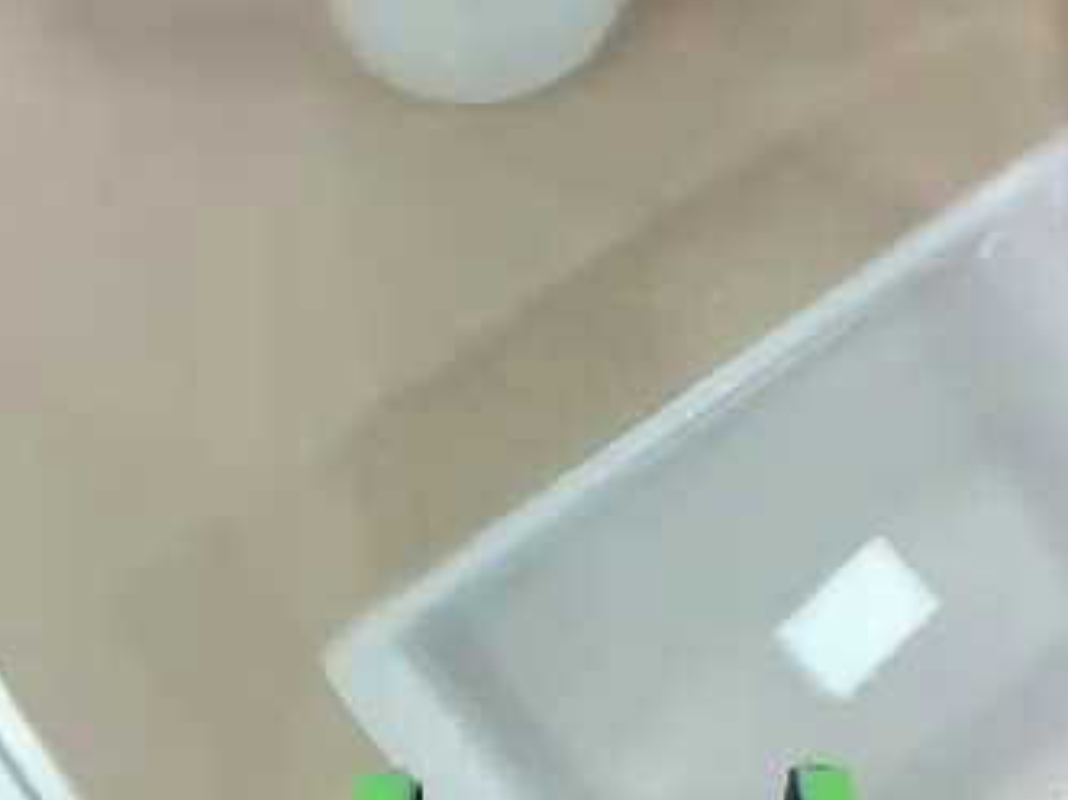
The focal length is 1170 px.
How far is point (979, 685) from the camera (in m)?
0.415
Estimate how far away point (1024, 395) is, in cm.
41.4
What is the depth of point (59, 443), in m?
0.381
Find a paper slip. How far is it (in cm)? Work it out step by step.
Position in the image: (850, 617)
Edge pixels: (805, 672), (907, 569)
Size in pixels = √((907 − 805)² + (672 − 569)²) = 145 px
Physical size ≈ 5.3 cm
Depth = focal length × physical size ÷ size in pixels = 1170 × 5.3 ÷ 145 = 42.8 cm
